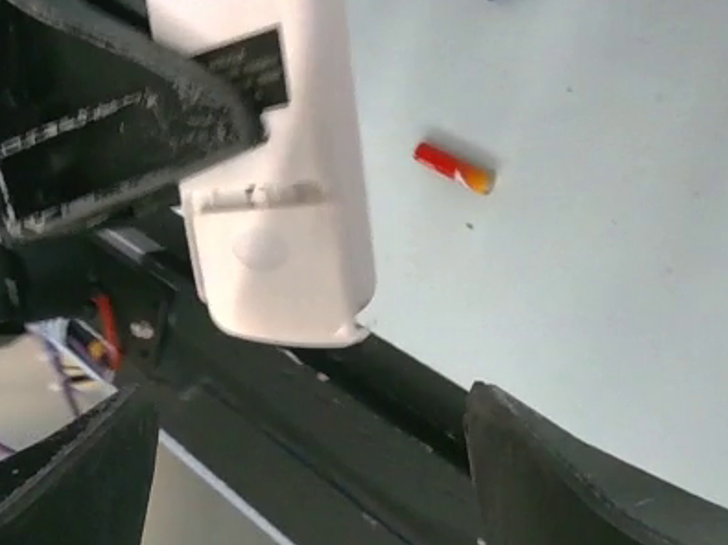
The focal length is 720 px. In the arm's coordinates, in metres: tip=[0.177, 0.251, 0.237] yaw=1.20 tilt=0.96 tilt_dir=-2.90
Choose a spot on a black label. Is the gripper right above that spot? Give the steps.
Black label: pixel (247, 63)
Going straight down, the gripper lands at: (636, 294)
Gap right in the picture ~ -0.029 m
Gap up in the picture ~ 0.072 m
Picture right, in the arm's axes = (cos(yaw), sin(yaw)) = (cos(1.20), sin(1.20)) = (0.362, 0.932)
Picture up, in the arm's axes = (-sin(yaw), cos(yaw)) = (-0.932, 0.362)
Move = gap right * picture right + gap up * picture up = -0.029 * (0.362, 0.932) + 0.072 * (-0.932, 0.362) = (-0.078, -0.001) m
New position = tip + move = (0.177, 0.251) + (-0.078, -0.001) = (0.099, 0.250) m
Length of the move = sqrt((-0.078)**2 + (-0.001)**2) = 0.078 m
Lined up (within 0.02 m)? 0.078 >= 0.02, so no
